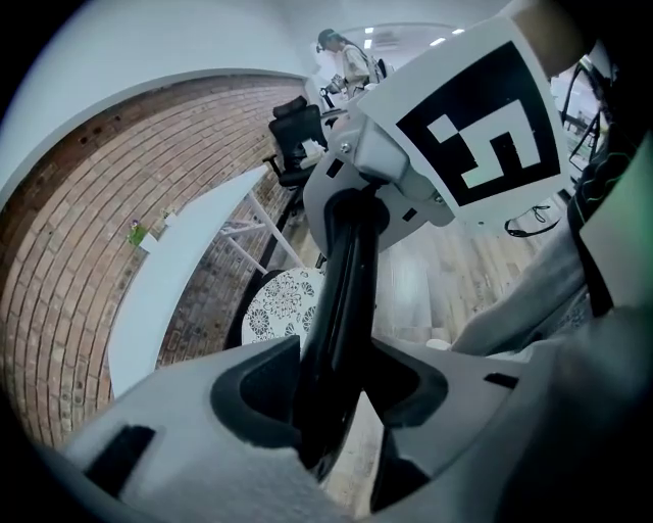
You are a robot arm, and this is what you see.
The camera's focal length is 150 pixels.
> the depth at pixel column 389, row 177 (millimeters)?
69 mm
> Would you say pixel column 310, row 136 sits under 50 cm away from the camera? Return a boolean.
False
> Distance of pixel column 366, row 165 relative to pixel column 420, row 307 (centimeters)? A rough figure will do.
89 cm
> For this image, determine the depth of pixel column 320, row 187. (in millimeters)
118 mm
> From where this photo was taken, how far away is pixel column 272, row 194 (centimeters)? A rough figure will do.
135 cm
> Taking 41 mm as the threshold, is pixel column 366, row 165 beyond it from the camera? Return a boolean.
True
